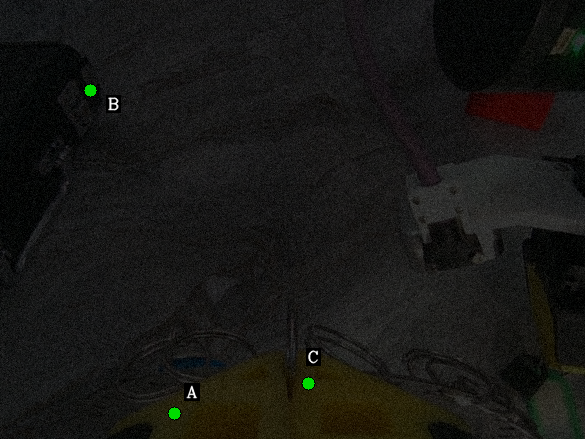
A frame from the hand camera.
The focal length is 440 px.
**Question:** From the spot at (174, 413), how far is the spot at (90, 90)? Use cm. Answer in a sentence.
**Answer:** The Euclidean distance from the spot at (174, 413) to the spot at (90, 90) measures 37.1 cm.

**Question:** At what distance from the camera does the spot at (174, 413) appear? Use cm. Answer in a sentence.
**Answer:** Looking through the camera, the spot at (174, 413) is about 6.7 cm away.

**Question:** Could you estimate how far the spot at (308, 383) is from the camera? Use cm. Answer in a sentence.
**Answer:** Along the camera's viewing axis, the spot at (308, 383) is 7.6 cm out.

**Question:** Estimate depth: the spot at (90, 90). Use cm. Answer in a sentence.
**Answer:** The estimated depth of the spot at (90, 90) from the camera is 37.3 cm.

